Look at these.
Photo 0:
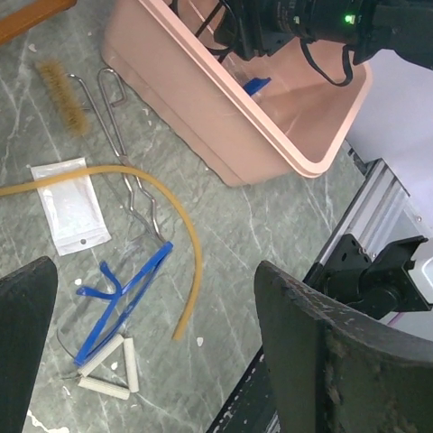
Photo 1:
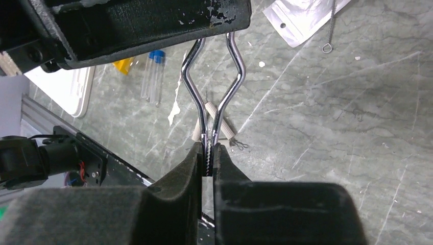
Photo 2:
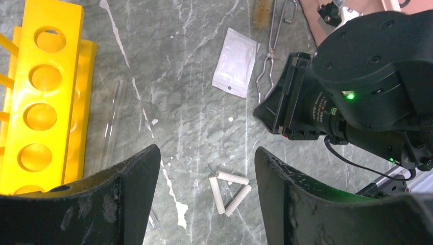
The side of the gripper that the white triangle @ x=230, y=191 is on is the right.
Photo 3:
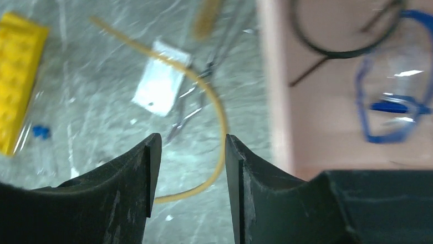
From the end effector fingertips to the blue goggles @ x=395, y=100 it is 27.8 cm.
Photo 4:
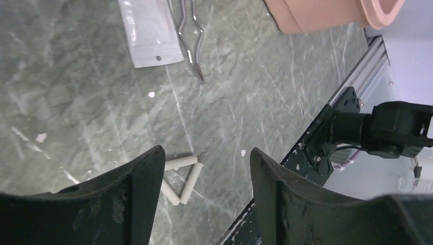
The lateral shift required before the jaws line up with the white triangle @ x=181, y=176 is 3.8 cm to the left.
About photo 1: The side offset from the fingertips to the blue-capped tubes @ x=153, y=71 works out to 10.2 cm to the left.
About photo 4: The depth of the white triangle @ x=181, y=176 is 28.2 cm.
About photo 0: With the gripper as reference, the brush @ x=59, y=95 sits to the left.
